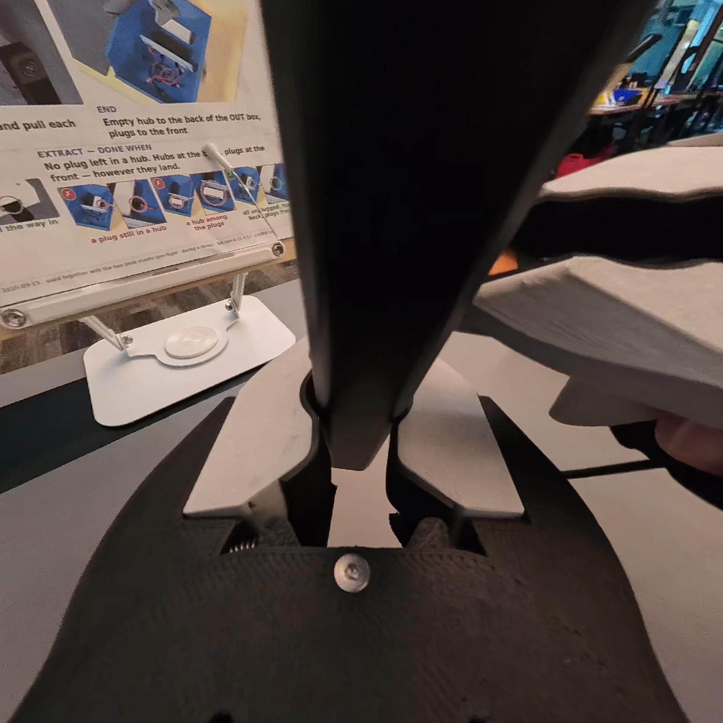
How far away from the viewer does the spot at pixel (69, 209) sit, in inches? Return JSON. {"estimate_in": 8.3}
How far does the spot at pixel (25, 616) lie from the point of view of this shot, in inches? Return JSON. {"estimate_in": 7.8}
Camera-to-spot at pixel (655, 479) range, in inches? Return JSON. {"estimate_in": 10.7}
